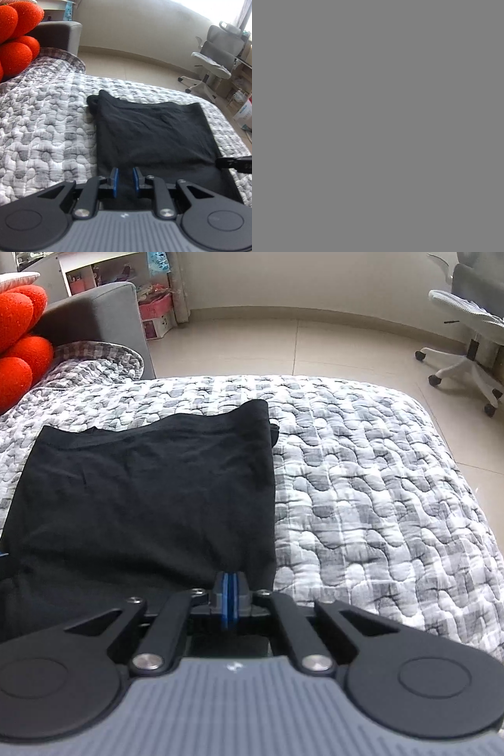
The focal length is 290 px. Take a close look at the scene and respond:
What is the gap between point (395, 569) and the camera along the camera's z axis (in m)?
0.183

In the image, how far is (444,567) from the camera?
7.09 inches

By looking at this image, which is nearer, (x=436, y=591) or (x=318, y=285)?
(x=436, y=591)

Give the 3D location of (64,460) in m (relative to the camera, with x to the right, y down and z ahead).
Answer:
(-0.187, -0.046, 0.244)

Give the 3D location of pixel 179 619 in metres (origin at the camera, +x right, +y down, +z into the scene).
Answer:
(-0.020, 0.033, 0.075)

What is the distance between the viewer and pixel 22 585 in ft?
0.558

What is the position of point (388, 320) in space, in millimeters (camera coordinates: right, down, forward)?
(1006, -1322, 1600)

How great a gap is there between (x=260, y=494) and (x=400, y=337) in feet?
7.077

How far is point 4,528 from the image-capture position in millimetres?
200

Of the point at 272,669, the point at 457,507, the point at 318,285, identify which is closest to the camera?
the point at 272,669

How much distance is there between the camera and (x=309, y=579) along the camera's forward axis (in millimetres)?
182

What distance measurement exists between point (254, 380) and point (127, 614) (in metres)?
0.347

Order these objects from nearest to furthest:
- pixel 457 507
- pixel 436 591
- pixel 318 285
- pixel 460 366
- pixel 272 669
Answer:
1. pixel 272 669
2. pixel 436 591
3. pixel 457 507
4. pixel 460 366
5. pixel 318 285

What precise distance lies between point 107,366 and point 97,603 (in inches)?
22.30

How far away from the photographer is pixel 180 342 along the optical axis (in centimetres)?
157.0

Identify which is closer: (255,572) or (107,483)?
(255,572)

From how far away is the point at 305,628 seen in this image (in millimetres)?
72

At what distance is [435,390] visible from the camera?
1.170 meters

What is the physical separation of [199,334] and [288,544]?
1864 millimetres

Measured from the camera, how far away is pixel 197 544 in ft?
0.624

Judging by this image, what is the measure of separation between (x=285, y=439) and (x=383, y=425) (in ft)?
0.372

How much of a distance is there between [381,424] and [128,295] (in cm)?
67.8

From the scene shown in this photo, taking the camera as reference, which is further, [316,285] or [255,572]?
[316,285]
